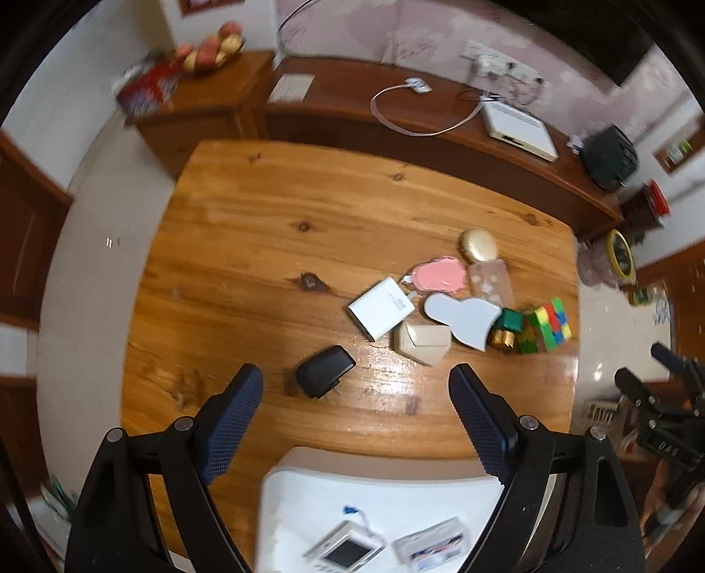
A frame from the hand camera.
wooden table (x, y) - (x=265, y=229)
straight-line distance the white box @ (x=381, y=307) to pixel (x=457, y=223) - 161 mm
pixel (x=535, y=396) camera depth - 284 mm
closest to lens, pixel (x=433, y=210) or pixel (x=218, y=294) - Pixel (x=218, y=294)
